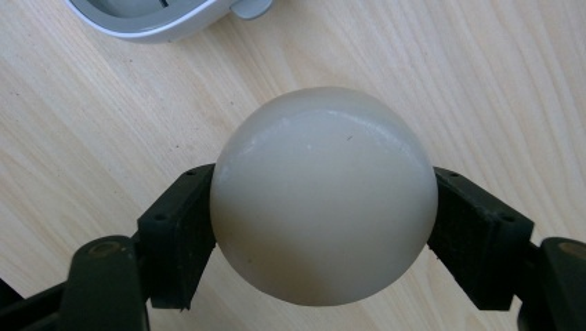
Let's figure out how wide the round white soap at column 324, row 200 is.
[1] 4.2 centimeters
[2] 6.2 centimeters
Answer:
2
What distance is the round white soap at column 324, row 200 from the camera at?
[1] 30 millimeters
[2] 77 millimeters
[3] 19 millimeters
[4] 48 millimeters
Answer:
2
